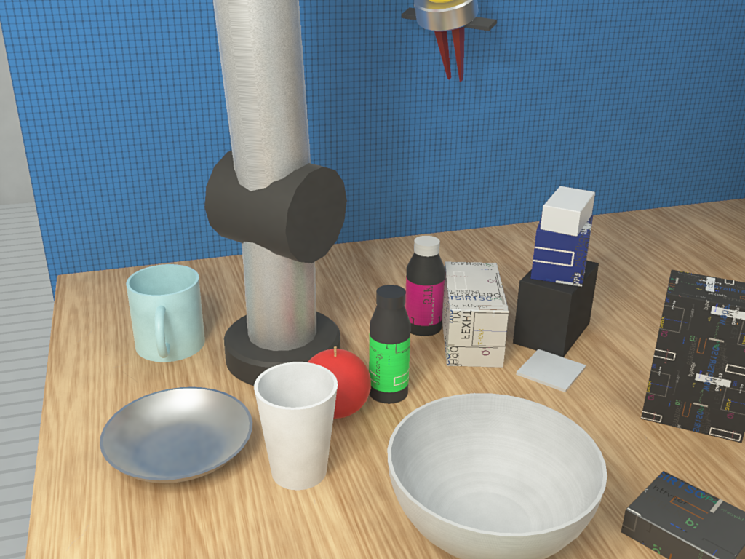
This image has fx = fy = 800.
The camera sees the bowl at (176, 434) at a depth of 78.8 cm.
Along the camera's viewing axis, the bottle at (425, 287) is 93.9 cm out.
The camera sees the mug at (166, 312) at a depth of 88.4 cm.
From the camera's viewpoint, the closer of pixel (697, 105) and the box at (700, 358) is the box at (700, 358).
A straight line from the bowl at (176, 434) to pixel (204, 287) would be 32.4 cm long.
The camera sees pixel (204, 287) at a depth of 107.7 cm.
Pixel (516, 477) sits 72.6 cm from the camera.
